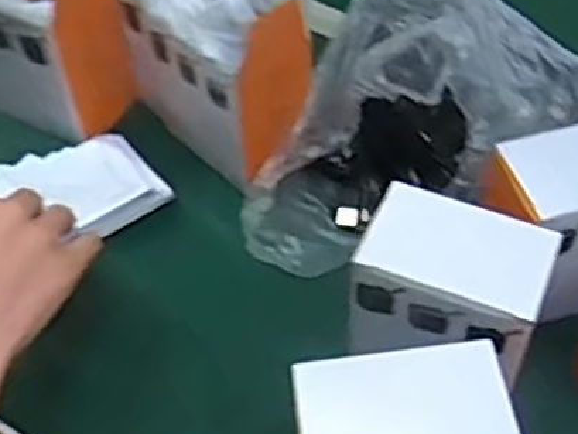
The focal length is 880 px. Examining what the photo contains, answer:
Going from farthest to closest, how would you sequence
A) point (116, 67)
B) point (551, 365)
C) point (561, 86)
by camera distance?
1. point (116, 67)
2. point (561, 86)
3. point (551, 365)

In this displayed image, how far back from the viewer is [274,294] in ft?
1.859

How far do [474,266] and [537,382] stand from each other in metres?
0.108

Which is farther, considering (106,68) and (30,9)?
(106,68)

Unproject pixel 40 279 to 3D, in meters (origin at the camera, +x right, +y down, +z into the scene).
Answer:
(-0.131, 0.033, 0.481)

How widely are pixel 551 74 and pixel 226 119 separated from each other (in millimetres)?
220

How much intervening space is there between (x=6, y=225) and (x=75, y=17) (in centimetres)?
17.1

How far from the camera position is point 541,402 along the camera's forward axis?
19.68 inches

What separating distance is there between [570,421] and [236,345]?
0.676 ft

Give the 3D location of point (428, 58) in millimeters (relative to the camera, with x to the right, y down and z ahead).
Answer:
(83, -94, 517)

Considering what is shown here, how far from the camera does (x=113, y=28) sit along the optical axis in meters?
0.630

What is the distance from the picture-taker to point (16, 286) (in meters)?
0.470

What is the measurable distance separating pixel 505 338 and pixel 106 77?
1.161ft

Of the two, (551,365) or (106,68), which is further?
(106,68)

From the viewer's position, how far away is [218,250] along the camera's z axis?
598mm

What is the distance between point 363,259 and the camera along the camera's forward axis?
447 mm

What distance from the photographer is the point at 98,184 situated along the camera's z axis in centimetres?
59.5

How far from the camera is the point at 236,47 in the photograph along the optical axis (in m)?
0.548

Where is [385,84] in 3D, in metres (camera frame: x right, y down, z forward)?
(0.060, -0.082, 0.541)

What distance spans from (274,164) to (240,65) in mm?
69

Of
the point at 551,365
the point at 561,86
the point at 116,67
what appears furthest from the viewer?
the point at 116,67

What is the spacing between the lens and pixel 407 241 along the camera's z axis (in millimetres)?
450
